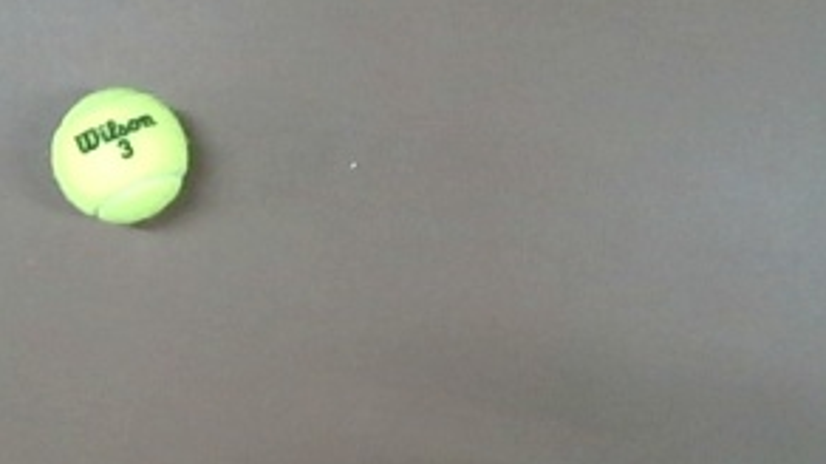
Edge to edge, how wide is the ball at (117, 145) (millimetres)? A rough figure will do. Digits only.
67
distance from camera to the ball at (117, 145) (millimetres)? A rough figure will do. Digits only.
538
